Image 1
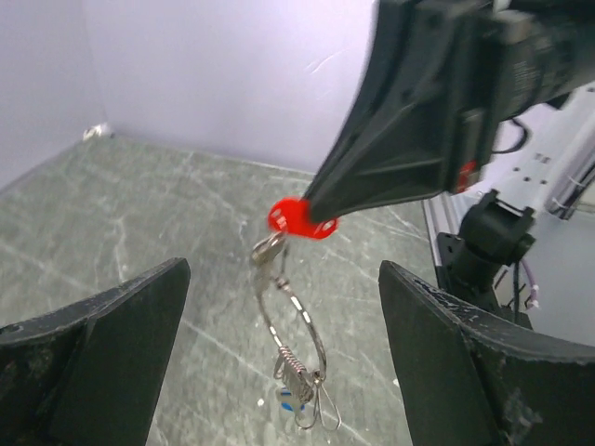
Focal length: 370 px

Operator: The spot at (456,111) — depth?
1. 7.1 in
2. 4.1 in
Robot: 1
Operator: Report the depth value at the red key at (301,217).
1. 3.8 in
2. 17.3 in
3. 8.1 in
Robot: 3
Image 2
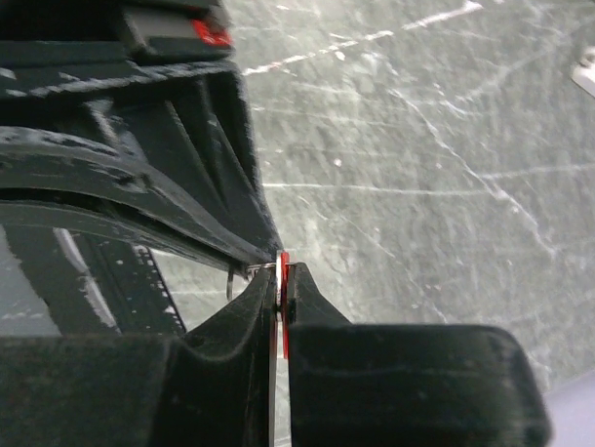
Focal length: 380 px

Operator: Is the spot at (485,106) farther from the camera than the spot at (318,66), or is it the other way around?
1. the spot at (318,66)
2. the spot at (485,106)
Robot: 2
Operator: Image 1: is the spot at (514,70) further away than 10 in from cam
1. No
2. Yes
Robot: 1
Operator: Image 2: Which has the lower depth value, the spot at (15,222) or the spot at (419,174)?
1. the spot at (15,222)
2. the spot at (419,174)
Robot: 1
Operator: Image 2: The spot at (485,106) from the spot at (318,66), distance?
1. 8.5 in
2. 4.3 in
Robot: 1
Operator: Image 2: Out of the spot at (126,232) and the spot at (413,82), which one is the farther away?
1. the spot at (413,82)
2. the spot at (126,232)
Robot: 1
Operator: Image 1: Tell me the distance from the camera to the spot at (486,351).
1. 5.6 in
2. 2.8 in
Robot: 2
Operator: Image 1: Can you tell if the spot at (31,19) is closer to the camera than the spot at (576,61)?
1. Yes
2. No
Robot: 2
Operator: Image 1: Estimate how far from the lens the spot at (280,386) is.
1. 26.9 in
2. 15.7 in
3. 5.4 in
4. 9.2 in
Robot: 2
